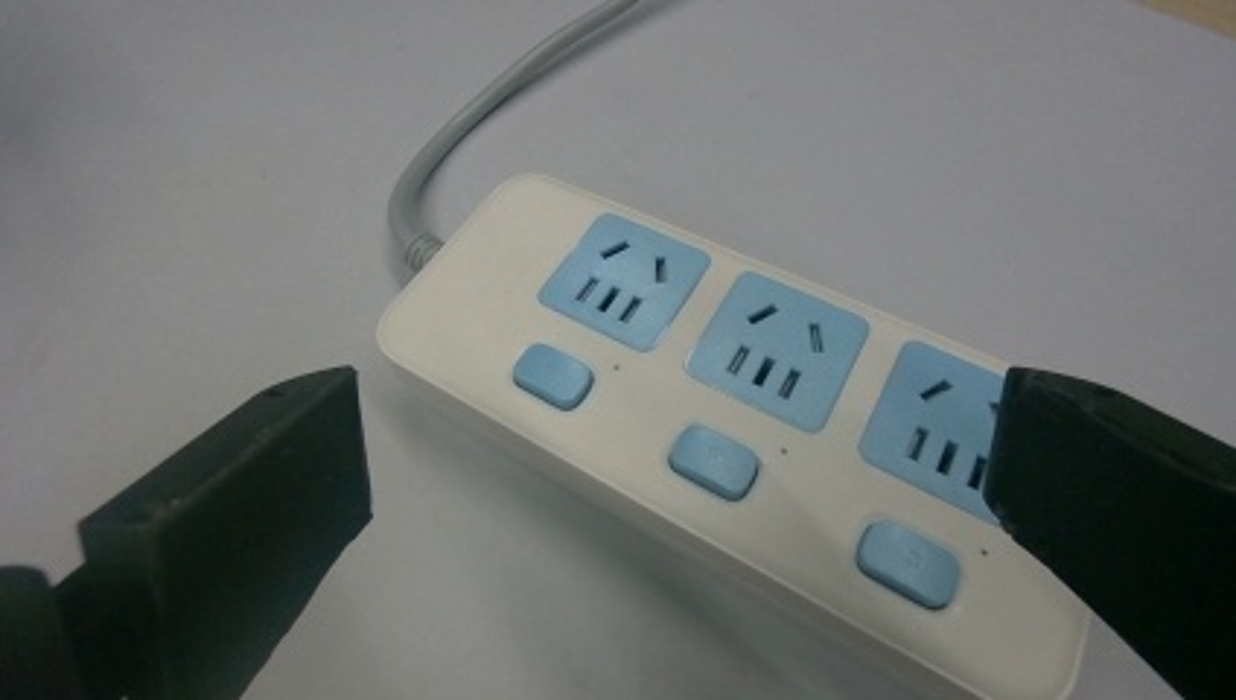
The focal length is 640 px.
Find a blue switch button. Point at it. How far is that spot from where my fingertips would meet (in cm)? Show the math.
Where the fingertips would meet: pixel (667, 386), depth ≈ 11.2 cm
Blue switch button: pixel (908, 561), depth ≈ 12.1 cm
Forward = object depth - fingertip depth = 12.1 - 11.2 = 0.9 cm
Right of the fingertips ≈ 4.7 cm
Down from the fingertips ≈ 3.4 cm
Total distance = √(forward² + right² + down²) = √(0.9² + 4.7² + 3.4²) = 5.9 cm
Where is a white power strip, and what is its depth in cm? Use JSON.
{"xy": [765, 418], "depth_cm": 14.0}
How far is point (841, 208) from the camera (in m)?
0.21
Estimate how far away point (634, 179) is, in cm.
22.1
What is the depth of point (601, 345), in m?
0.15
